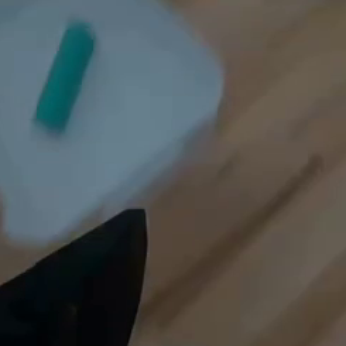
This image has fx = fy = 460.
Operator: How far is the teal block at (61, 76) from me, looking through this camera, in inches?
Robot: About 10.2 in from the camera.
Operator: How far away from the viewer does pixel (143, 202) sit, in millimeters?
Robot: Depth: 316 mm.
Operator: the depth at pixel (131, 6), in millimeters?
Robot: 268 mm or so.
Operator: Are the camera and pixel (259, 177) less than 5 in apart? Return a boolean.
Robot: False
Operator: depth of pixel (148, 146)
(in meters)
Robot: Its depth is about 0.243 m.
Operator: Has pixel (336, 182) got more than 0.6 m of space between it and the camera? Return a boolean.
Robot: False
